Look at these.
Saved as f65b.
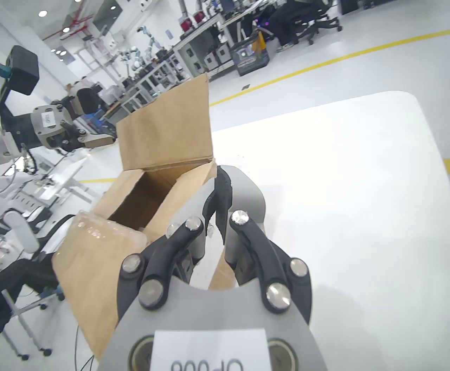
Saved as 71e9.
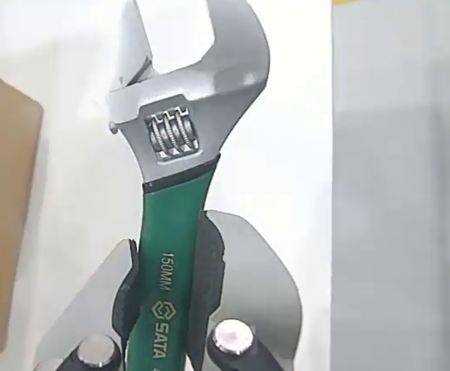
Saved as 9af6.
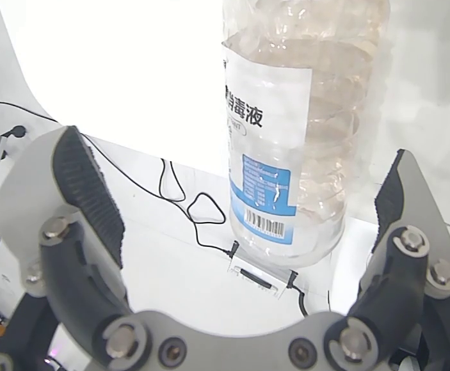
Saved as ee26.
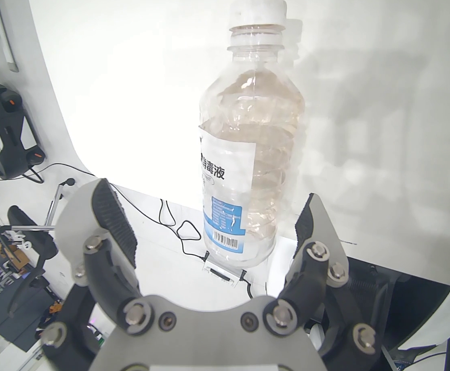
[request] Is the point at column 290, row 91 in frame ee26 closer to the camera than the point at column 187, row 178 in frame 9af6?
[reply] Yes
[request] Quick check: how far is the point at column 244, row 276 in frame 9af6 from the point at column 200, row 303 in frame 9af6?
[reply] Approximately 48.2cm
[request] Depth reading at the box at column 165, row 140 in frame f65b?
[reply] Approximately 29.1cm
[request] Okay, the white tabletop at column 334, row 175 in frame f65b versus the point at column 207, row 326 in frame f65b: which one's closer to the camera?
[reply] The point at column 207, row 326 in frame f65b
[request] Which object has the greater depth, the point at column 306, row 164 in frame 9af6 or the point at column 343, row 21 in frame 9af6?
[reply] The point at column 306, row 164 in frame 9af6
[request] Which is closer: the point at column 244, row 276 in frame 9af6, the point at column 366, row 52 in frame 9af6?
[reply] The point at column 366, row 52 in frame 9af6
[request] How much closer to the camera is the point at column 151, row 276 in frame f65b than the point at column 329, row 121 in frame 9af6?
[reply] 4.7cm
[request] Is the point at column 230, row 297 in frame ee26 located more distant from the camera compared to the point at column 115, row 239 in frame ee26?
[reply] Yes
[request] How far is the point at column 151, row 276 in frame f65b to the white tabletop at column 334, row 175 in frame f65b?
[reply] Approximately 32.9cm
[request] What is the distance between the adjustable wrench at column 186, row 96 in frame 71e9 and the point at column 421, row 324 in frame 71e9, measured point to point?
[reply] Approximately 80.3cm
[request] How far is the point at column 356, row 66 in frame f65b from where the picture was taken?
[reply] Approximately 137.1cm
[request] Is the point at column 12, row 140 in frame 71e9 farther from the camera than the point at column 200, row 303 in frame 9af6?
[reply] No
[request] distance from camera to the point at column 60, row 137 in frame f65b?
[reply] Approximately 26.7cm
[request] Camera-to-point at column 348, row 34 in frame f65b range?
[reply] Approximately 177.1cm
